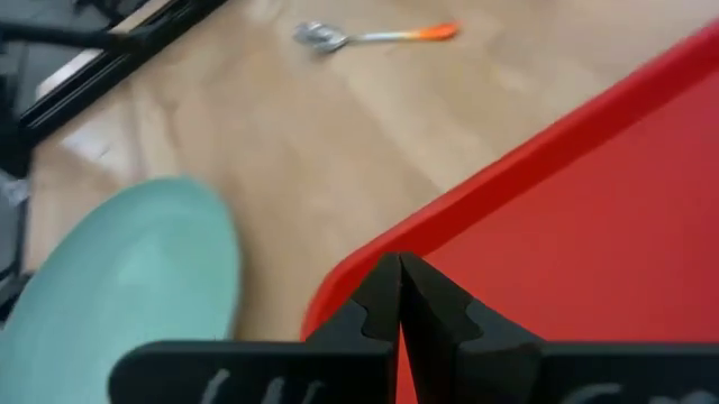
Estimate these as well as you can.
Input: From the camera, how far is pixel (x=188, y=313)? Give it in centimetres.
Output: Estimated at 29.4 cm.
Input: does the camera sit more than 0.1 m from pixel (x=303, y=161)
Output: Yes
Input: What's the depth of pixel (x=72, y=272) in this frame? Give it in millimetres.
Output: Maybe 347 mm.
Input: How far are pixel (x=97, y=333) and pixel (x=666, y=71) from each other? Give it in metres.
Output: Estimated: 0.477 m.
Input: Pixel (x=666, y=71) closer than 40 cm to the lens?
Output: Yes
